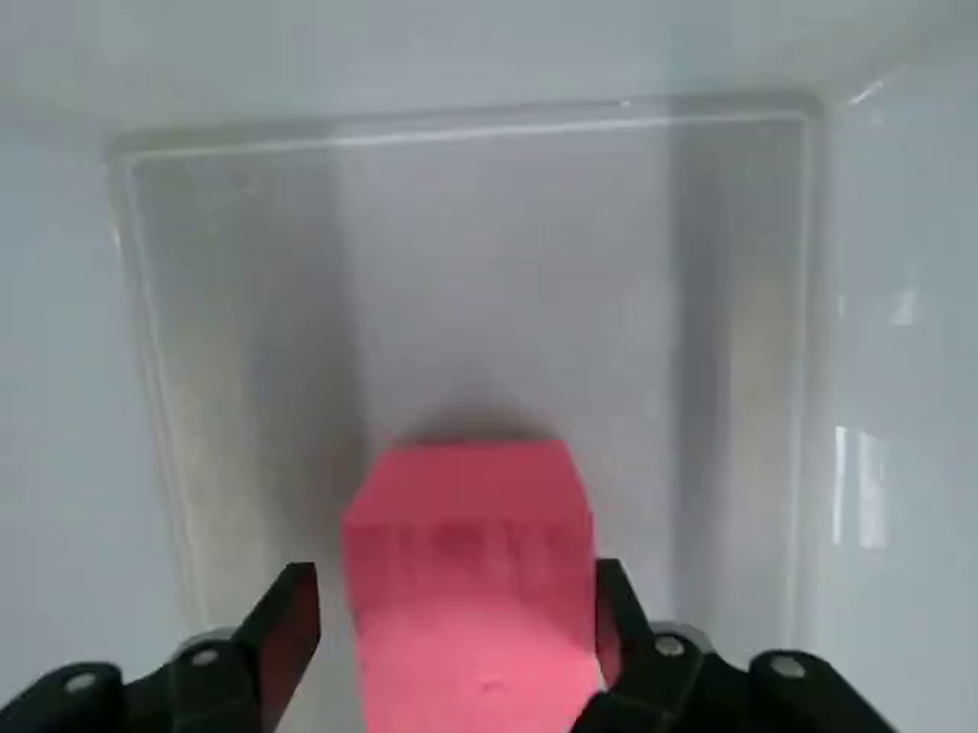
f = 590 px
The red bag at pixel (x=466, y=567) sits 0.03 meters from the gripper's fingertips.
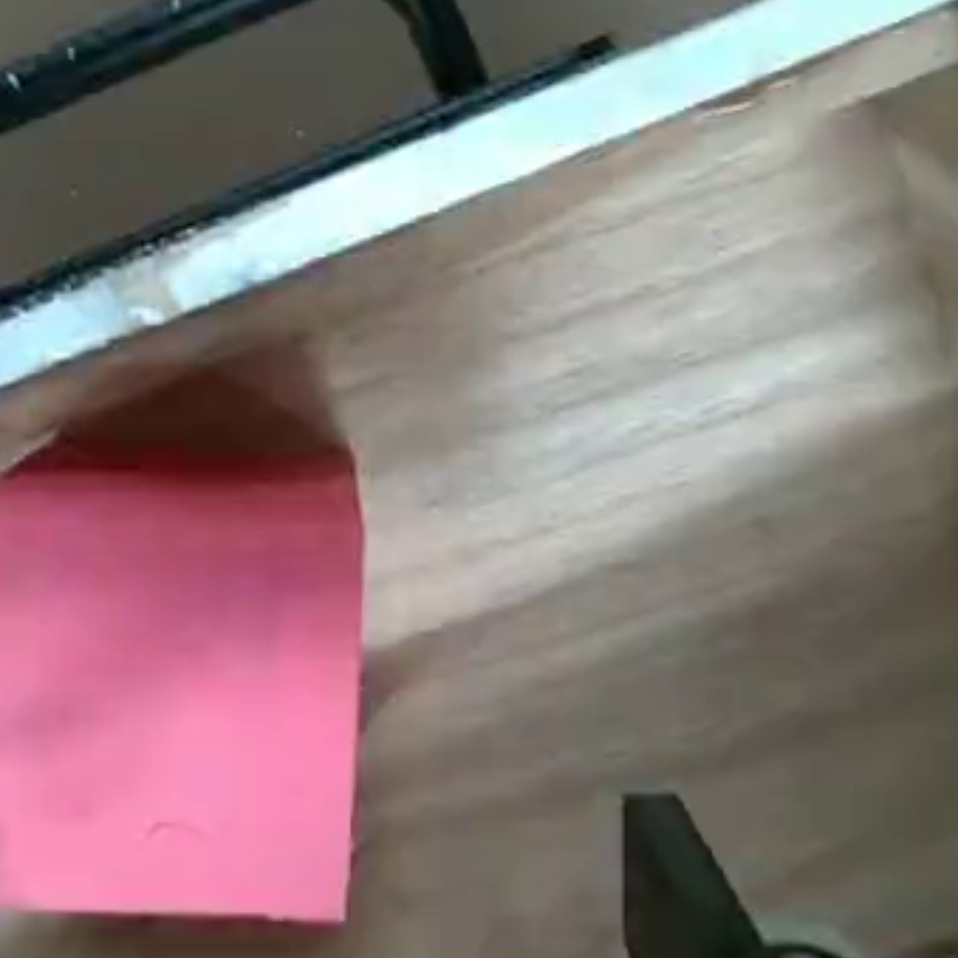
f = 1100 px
The shallow light-wood tray at pixel (x=679, y=447) sits 0.10 meters from the gripper's fingertips.
